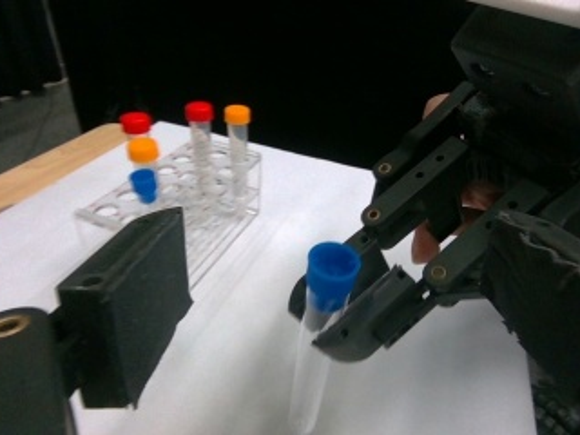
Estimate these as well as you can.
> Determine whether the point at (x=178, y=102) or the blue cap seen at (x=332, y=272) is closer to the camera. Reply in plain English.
Looking at the point at (x=178, y=102) and the blue cap seen at (x=332, y=272), what sits nearer the lens is the blue cap seen at (x=332, y=272).
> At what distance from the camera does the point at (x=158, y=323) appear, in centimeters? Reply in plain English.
The point at (x=158, y=323) appears at a camera distance of 9.0 cm.
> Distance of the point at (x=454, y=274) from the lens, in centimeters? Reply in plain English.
From where the picture was taken, the point at (x=454, y=274) is about 13.2 cm away.
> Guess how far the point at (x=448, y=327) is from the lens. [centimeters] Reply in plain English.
The camera's distance to the point at (x=448, y=327) comes out to 31.7 cm.
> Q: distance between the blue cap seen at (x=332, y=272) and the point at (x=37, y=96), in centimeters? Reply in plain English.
Going straight from the blue cap seen at (x=332, y=272) to the point at (x=37, y=96) covers 260.1 cm.
